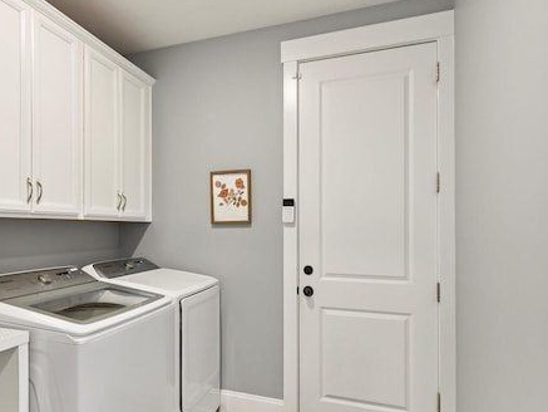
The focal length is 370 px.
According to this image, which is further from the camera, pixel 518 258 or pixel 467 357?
pixel 467 357

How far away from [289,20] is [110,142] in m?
1.39

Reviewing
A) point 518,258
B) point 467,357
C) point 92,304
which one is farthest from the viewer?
point 467,357

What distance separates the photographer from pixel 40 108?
1690 millimetres

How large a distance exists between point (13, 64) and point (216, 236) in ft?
4.99

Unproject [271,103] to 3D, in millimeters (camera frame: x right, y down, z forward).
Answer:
(-34, -672, 2538)

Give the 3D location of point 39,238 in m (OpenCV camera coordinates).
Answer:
(-1.40, 0.19, 2.03)

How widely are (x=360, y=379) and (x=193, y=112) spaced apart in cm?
210

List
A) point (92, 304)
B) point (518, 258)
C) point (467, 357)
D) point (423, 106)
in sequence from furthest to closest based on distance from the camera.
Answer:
point (423, 106), point (467, 357), point (92, 304), point (518, 258)

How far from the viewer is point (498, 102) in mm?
1571

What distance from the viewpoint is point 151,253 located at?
2.68 metres

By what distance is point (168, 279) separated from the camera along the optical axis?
7.30 ft

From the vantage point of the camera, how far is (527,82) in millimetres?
1318

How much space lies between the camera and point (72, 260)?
2264 mm

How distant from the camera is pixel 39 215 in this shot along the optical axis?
167 cm

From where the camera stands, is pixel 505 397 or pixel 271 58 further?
pixel 271 58

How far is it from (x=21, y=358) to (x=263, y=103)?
2.01m

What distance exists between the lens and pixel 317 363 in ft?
7.77

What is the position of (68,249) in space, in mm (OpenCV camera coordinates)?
(-1341, 280, 2239)

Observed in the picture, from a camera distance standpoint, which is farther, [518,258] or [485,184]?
[485,184]

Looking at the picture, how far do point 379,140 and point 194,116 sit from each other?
126cm

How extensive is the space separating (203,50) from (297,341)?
211 cm

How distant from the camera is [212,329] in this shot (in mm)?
2320
